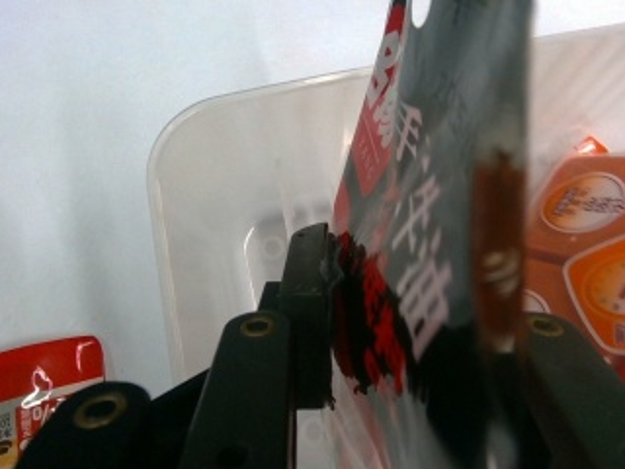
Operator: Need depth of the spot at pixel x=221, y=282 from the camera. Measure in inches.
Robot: approx. 8.4 inches
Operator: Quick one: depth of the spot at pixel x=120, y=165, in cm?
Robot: approx. 23.0 centimetres
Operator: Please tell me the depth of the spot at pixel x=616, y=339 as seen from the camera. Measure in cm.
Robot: approx. 13.7 centimetres
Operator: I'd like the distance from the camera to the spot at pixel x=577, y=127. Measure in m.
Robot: approx. 0.217 metres
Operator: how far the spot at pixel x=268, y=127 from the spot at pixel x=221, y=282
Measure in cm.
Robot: approx. 9.0 centimetres
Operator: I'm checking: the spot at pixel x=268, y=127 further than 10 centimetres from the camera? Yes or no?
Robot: yes
